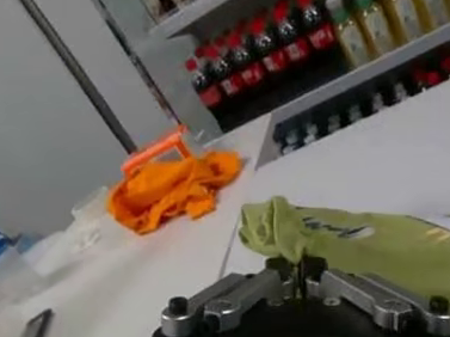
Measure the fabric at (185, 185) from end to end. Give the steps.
Real span ≈ 24.9 cm
Edges: (108, 209), (240, 169)
Apparent span = √((240 − 108)² + (209 − 169)²) = 138 px
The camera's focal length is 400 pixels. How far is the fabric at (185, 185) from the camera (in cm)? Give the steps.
Distance from the camera = focal length × real span ÷ apparent span = 400 × 24.9 ÷ 138 = 72.2 cm
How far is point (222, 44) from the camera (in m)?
1.222
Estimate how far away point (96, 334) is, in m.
0.493
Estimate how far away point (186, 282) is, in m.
0.482
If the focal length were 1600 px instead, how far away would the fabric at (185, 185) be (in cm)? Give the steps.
Distance from the camera = focal length × real span ÷ apparent span = 1600 × 24.9 ÷ 138 = 288.7 cm
